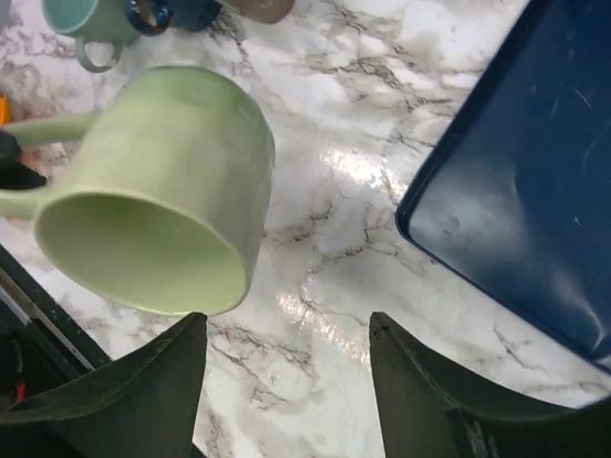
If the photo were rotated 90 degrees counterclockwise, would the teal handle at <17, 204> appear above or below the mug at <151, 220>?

below

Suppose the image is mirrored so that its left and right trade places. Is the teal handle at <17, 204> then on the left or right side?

right

